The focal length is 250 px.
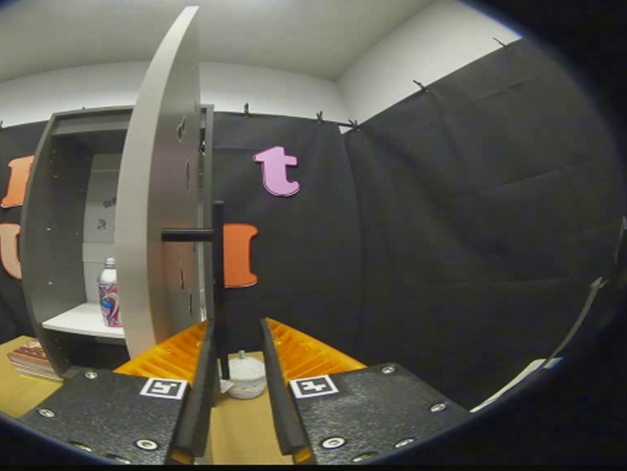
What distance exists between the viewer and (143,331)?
0.094 meters

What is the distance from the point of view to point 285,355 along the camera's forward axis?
10.1cm

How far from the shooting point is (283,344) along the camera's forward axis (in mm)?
114

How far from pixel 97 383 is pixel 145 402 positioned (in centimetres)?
2.1

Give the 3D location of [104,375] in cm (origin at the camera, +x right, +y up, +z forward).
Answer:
(-6.5, -5.8, 4.8)

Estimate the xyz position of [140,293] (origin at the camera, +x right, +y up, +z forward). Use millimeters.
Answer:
(-82, -34, 97)

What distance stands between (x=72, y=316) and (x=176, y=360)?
1.850 feet

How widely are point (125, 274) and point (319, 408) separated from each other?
0.110 m

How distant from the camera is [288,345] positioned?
0.369 feet

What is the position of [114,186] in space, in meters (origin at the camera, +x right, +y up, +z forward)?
(-0.596, 0.179, 0.566)

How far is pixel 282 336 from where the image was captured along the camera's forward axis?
12.4 cm

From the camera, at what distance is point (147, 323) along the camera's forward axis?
0.316 ft

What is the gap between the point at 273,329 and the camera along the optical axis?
0.140 m

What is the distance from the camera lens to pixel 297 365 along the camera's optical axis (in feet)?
0.304

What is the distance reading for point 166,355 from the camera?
0.086 m
